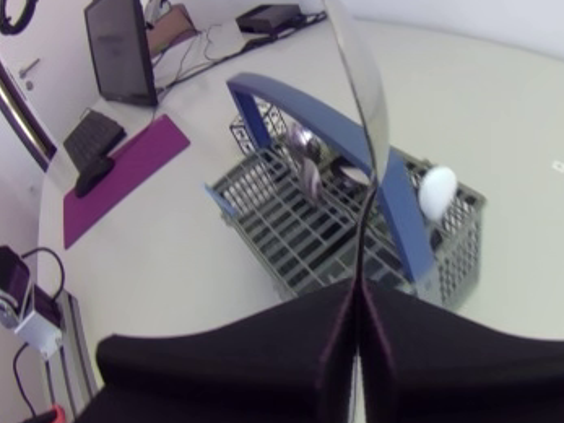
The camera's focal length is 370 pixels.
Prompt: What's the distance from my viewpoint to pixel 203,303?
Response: 43.6 cm

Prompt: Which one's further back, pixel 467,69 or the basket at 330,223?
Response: pixel 467,69

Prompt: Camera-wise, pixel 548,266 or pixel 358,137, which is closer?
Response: pixel 358,137

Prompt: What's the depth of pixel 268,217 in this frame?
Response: 30.8 cm

